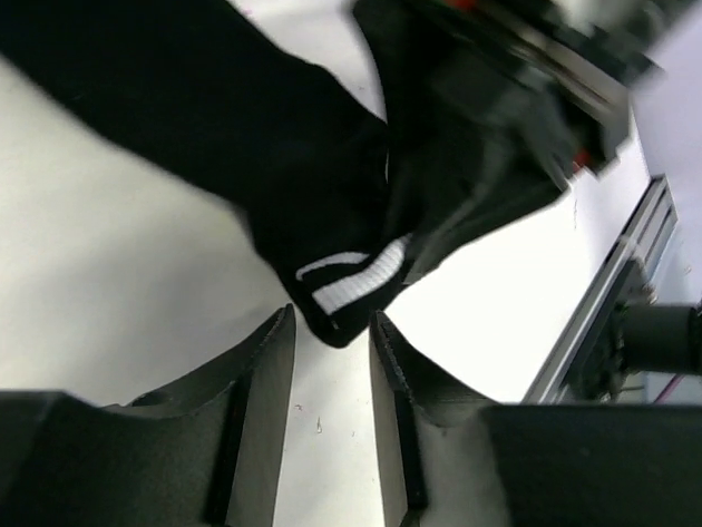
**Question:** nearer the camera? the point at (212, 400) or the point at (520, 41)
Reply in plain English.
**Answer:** Should be the point at (212, 400).

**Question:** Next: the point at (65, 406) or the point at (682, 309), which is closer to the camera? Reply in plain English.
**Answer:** The point at (65, 406), it seems.

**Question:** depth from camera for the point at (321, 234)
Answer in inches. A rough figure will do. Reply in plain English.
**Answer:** 8 inches or so.

